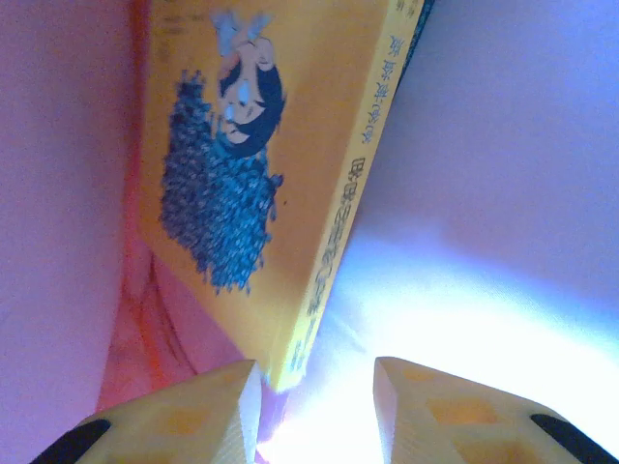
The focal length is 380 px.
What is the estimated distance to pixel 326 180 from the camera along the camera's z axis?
0.12 meters

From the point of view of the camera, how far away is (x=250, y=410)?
81 millimetres

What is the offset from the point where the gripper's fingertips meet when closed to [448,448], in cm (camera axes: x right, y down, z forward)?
(1.9, -0.4, -3.9)

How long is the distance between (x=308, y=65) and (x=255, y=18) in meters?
0.03

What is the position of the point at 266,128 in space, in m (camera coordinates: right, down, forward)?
(-0.017, -0.038, 0.139)

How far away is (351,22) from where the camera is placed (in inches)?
4.25

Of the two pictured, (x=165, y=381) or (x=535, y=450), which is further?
(x=165, y=381)

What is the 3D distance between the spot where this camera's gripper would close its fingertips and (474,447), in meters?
0.04

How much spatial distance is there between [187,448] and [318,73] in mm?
105

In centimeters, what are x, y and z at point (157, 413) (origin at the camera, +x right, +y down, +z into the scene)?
(-2.8, 3.3, 6.8)

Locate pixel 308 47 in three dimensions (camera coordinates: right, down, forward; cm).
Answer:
(-0.1, -5.9, 12.0)

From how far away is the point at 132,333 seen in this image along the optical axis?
0.29 metres

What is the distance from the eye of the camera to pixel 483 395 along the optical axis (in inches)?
2.75

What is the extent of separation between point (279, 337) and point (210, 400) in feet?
0.26

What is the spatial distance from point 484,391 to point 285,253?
83mm

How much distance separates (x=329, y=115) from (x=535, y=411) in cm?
9.2

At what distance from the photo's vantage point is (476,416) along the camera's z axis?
0.07 meters

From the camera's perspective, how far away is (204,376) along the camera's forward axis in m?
0.08

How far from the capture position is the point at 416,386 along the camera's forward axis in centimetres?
7.4

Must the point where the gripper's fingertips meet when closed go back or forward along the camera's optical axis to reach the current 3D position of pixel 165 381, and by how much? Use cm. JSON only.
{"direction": "forward", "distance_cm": 17.4}

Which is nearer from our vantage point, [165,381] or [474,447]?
[474,447]

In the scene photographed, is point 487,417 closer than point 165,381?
Yes

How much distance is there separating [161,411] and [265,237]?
0.277ft

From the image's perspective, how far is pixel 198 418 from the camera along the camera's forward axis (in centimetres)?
6.9
